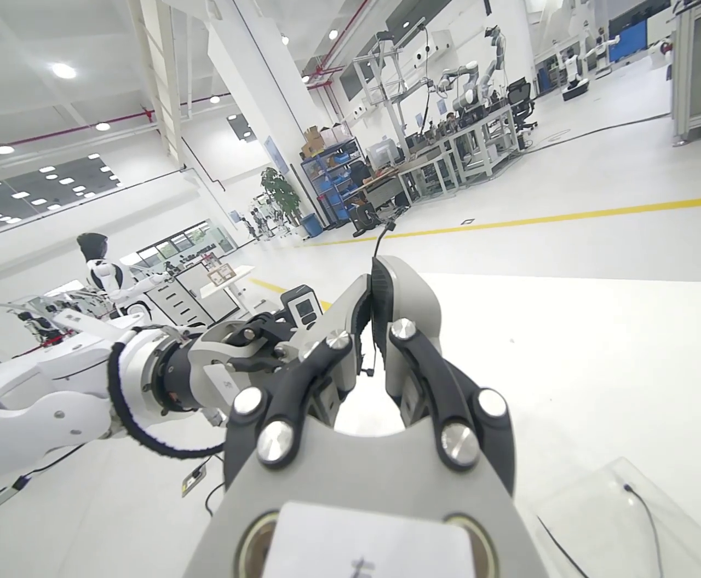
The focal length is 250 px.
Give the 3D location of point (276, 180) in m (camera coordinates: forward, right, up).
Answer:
(5.253, -2.059, 1.932)

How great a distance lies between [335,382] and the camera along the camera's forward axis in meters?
0.083

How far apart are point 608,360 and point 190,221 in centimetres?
772.7

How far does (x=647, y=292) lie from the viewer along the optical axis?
358mm

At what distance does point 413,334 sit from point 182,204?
7.855 metres

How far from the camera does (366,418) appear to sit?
1.283ft

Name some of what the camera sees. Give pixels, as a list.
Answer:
- zip tie (377, 244)

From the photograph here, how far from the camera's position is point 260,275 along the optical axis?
4597mm

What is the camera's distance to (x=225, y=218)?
648.7cm

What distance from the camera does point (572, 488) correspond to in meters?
0.230

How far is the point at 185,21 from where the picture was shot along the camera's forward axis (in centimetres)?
426.4

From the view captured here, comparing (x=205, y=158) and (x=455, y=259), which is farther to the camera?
(x=205, y=158)

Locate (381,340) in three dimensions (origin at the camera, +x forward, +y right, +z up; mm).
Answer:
(105, 4, -30)

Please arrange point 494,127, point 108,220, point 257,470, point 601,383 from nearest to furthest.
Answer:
point 257,470, point 601,383, point 494,127, point 108,220

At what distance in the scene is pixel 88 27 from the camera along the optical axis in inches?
150.17

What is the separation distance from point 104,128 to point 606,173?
9.021m

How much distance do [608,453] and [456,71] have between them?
4.386 m

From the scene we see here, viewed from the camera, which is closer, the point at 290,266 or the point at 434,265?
the point at 434,265
